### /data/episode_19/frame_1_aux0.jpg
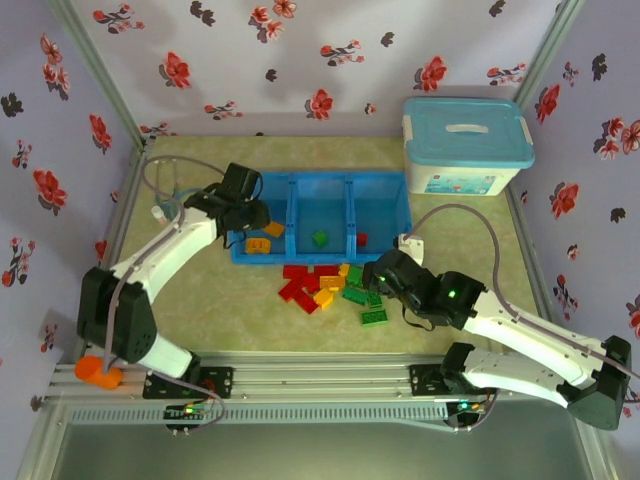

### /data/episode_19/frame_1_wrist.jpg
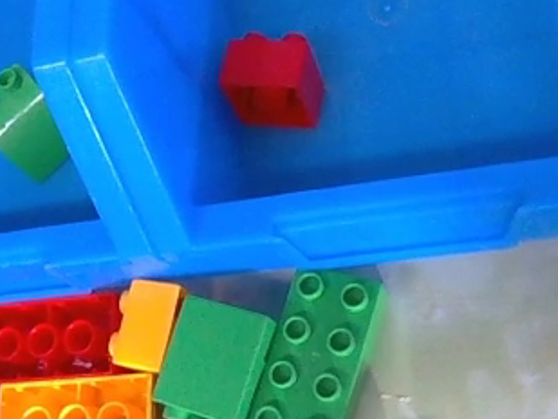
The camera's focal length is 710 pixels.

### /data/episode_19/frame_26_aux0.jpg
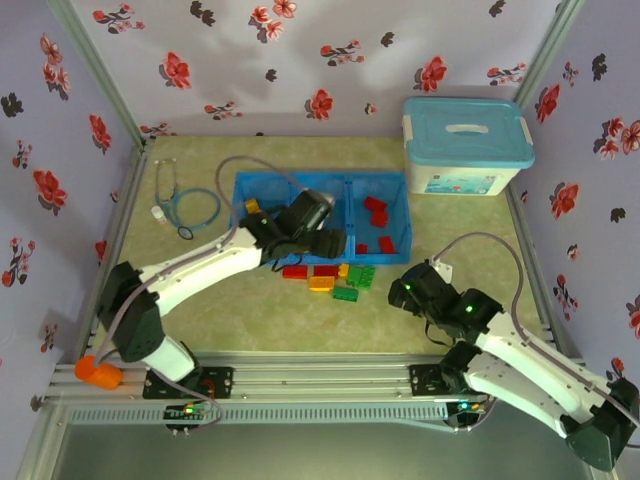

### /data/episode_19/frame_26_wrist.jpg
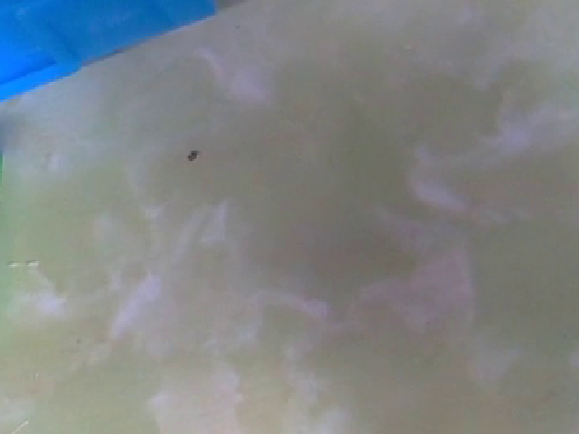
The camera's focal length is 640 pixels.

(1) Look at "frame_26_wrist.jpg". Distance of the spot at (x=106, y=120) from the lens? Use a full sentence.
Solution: The spot at (x=106, y=120) has a depth from the camera of 7.8 inches.
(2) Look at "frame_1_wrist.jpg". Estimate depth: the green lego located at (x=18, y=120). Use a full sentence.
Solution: Relative to the camera, the green lego located at (x=18, y=120) sits at a depth of 11.6 inches.
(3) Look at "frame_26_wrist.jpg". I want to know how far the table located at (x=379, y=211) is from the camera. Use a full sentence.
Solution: The z-distance from the camera to the table located at (x=379, y=211) is 7.2 inches.
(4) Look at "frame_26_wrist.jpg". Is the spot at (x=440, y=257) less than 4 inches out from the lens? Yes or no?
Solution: no
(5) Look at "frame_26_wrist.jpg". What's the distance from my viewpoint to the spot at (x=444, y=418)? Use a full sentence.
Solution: The range from the camera to the spot at (x=444, y=418) is 6.7 inches.
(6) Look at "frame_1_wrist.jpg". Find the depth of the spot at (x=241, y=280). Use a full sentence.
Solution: The distance between the lens and the spot at (x=241, y=280) is 10.7 inches.
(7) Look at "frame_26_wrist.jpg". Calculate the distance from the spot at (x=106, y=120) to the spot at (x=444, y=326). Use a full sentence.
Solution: The Euclidean distance from the spot at (x=106, y=120) to the spot at (x=444, y=326) measures 4.6 inches.
